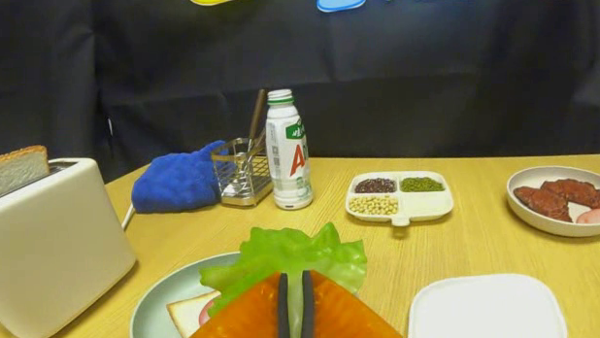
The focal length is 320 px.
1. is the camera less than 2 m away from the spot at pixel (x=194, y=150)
Yes.
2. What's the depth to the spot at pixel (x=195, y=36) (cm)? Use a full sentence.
From the lens, the spot at pixel (x=195, y=36) is about 79.1 cm away.
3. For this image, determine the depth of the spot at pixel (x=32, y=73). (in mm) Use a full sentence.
The spot at pixel (x=32, y=73) appears at a camera distance of 743 mm.
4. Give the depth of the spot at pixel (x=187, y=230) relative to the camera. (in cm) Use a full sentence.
The distance from the camera to the spot at pixel (x=187, y=230) is 47.9 cm.
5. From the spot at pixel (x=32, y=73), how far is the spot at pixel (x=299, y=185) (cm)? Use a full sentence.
The distance from the spot at pixel (x=32, y=73) to the spot at pixel (x=299, y=185) is 101.4 cm.
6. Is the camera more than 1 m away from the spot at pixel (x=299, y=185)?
No.
